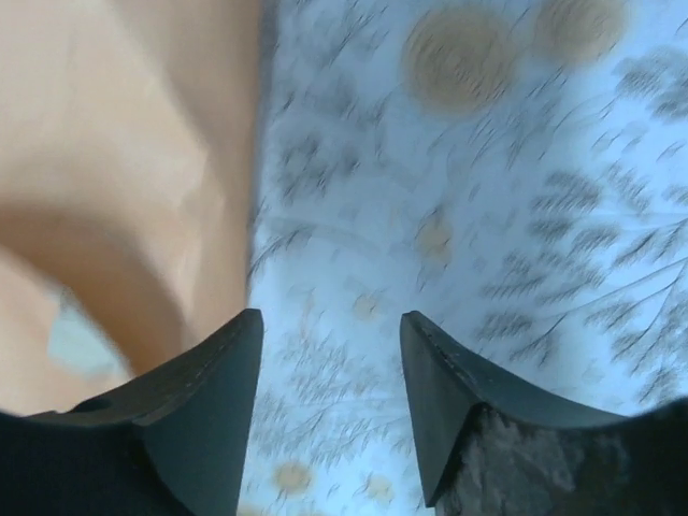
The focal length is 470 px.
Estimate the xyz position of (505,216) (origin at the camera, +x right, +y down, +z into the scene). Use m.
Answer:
(0.062, -0.016, 0.179)

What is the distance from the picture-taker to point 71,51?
0.625 feet

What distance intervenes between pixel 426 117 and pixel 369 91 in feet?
0.077

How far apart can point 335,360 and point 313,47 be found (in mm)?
132

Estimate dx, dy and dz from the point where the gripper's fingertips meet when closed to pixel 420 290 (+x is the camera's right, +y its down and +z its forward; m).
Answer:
(0.036, -0.006, 0.046)

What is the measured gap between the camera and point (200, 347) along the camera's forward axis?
0.108m

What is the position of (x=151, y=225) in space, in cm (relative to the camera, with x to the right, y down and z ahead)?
(-8.8, -1.5, 20.9)

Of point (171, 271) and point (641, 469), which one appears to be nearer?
point (641, 469)

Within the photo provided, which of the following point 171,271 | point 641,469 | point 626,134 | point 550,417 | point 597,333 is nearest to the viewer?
point 641,469

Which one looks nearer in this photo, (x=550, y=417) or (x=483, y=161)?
(x=550, y=417)

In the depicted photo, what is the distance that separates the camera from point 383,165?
183mm

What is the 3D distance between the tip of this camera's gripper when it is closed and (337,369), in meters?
0.072

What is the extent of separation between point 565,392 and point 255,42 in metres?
0.189

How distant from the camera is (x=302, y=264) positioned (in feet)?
0.662

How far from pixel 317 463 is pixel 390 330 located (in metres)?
0.085

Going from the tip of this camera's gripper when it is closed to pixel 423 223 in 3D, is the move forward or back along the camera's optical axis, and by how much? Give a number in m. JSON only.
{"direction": "forward", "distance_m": 0.037}

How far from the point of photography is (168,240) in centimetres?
21.0

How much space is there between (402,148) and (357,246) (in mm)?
43

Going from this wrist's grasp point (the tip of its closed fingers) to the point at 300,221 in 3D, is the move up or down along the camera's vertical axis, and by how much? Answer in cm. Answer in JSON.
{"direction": "up", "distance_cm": 3.5}

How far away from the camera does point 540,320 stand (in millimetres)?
189

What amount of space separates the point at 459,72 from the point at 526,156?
3.9cm

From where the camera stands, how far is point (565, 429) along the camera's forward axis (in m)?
0.043

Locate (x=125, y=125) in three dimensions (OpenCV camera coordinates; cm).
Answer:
(-9.4, -5.7, 19.6)

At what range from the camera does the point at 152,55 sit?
185mm

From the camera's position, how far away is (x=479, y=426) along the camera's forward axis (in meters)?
0.069

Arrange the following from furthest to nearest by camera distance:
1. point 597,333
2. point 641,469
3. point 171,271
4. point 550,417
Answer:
1. point 171,271
2. point 597,333
3. point 550,417
4. point 641,469
